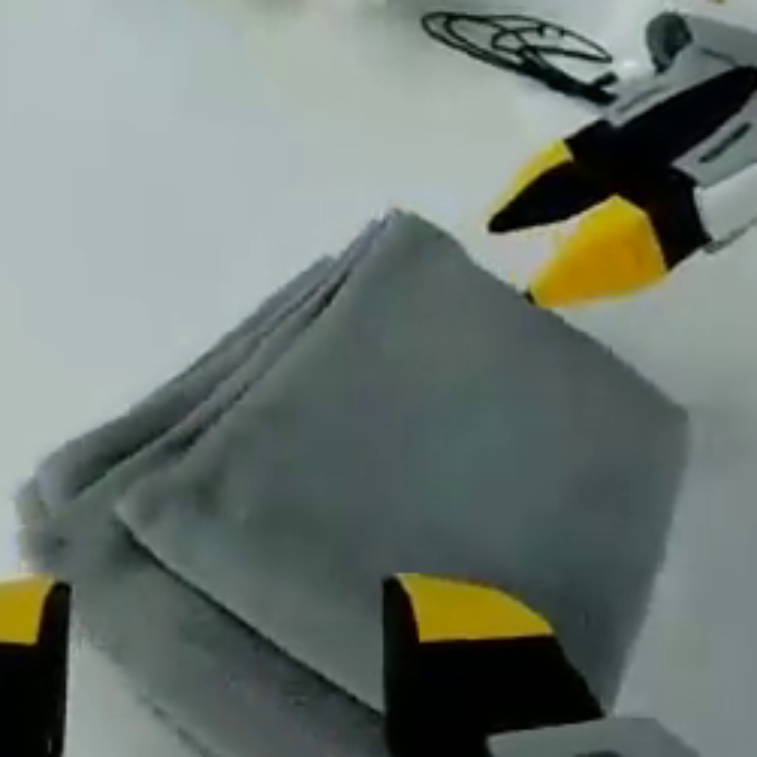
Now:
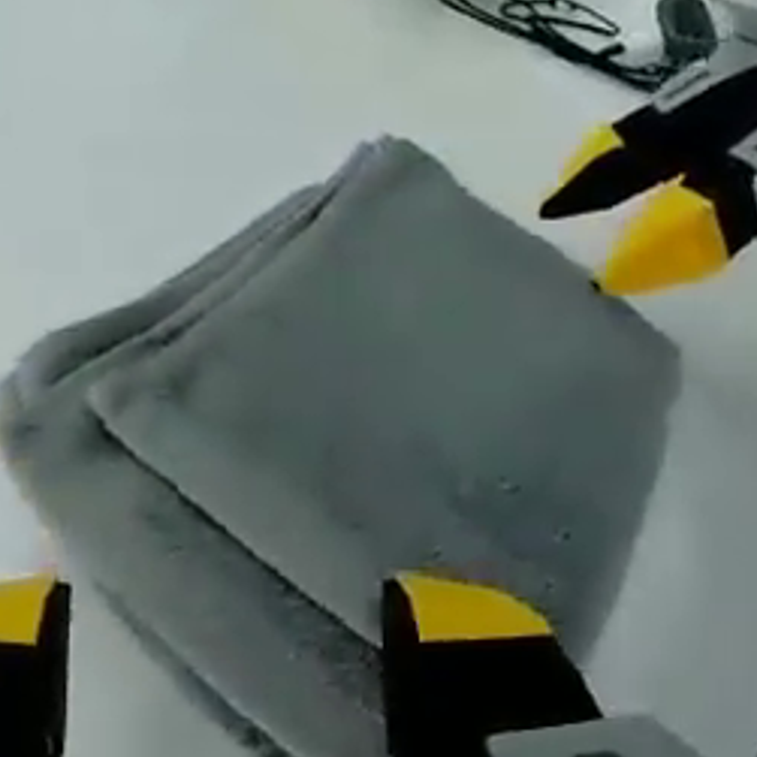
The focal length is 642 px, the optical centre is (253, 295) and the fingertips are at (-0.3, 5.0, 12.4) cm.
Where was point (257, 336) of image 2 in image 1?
[277, 429]
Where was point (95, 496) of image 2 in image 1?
[128, 610]
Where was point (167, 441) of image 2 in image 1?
[198, 552]
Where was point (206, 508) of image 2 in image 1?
[237, 612]
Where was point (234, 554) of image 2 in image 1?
[266, 656]
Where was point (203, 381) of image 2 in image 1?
[229, 484]
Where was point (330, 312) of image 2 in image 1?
[345, 399]
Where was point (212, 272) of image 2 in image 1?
[230, 364]
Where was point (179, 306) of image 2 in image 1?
[199, 402]
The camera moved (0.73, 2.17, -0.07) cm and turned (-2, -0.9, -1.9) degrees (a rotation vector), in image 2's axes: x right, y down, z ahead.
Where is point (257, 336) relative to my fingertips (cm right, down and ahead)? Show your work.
Match in image 1: (277, 429)
Lens distortion: small
Without the rotation = (277, 429) rotated by (2, 0.9, 1.9) degrees = (283, 407)
Shift in y = 407 - 336 = 71 px
Pixels from centre = 407 - 295 = 112 px
Depth = (focal length * move down - pixels from centre * move ahead) / shift = (642 * 2.17 - 112 * (-0.07)) / 71 = (1393.14 - (-7.84)) / 71 = 1400.98 / 71 = 19.7 cm
Right of the camera = (x - centre x) * depth / focal length = (257 - 253) * 19.7 / 642 = 0.1 cm
Down from the camera = (y - centre y) * depth / focal length = (336 - 295) * 19.7 / 642 = 1.3 cm
Offset = (right, down, depth) - fingertips = (0.1, 1.3, 19.7) - (-0.3, 5.0, 12.4) = (0.4, -3.7, 7.3) cm
Between the fingers? no
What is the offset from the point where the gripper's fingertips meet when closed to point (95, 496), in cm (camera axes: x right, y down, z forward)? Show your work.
Match in image 1: (128, 610)
Lens distortion: too large to triangulate
Depth ≈ 15.0 cm
Right of the camera ≈ -3.9 cm
Down from the camera ≈ 5.0 cm
Offset = (right, down, depth) - fingertips = (-3.9, 5.0, 15.0) - (-0.3, 5.0, 12.4) = (-3.6, 0.0, 2.6) cm
Between the fingers? no
